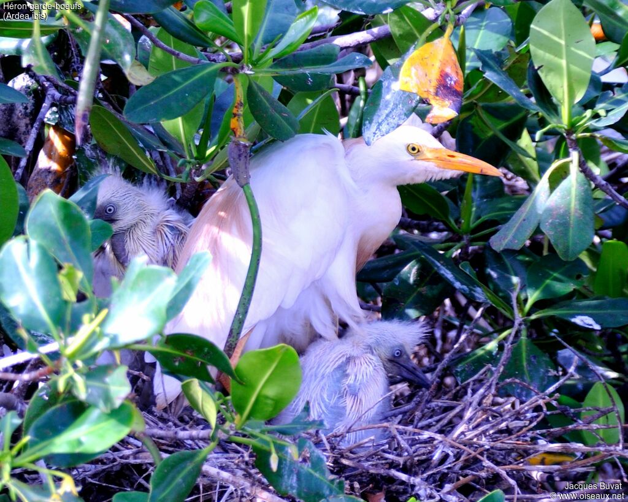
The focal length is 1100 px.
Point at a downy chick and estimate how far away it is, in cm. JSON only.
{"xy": [357, 377], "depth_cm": 72.2}
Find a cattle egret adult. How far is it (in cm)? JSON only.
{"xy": [306, 233], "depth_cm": 73.0}
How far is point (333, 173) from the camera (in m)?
0.752
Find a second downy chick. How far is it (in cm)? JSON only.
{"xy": [136, 228], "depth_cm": 76.0}
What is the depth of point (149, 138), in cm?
69.2
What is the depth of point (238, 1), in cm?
56.6
